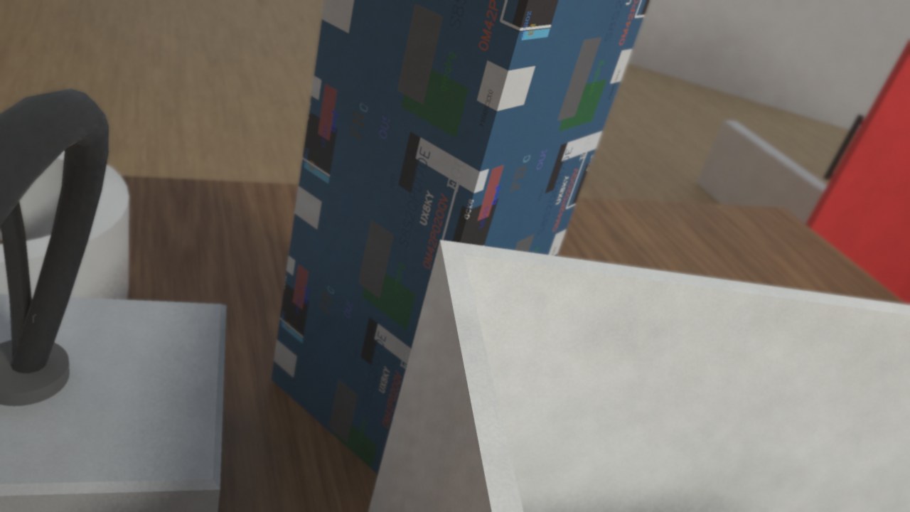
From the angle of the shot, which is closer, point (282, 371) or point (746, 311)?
point (746, 311)

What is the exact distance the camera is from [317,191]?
0.260 meters

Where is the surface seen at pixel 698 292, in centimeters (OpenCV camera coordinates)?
(7.2, 1.1, 22.0)

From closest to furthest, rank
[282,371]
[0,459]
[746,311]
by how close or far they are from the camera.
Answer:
1. [0,459]
2. [746,311]
3. [282,371]

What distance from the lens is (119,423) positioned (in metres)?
0.211

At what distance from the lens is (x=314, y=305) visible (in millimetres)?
280

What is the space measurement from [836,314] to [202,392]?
19.7 centimetres

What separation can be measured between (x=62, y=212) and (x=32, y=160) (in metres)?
0.103

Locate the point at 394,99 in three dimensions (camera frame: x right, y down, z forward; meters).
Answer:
(-0.018, -0.047, 0.225)

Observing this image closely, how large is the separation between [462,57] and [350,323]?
0.110m

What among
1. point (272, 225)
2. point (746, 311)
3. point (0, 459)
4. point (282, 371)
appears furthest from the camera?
point (272, 225)

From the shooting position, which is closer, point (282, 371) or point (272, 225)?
point (282, 371)

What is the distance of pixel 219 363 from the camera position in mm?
240

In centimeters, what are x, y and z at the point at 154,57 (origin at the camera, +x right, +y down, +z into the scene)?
(-85.2, -56.2, 211.3)

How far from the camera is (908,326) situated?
0.239 meters

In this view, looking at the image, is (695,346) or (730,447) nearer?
(695,346)

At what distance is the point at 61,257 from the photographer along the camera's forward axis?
0.195m

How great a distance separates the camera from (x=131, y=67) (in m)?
2.022

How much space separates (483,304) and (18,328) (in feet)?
0.429

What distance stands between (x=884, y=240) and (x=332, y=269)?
54.43 inches

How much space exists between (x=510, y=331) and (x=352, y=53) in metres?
0.098

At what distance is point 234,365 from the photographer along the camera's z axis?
0.317 metres

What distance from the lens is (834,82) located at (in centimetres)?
316.0
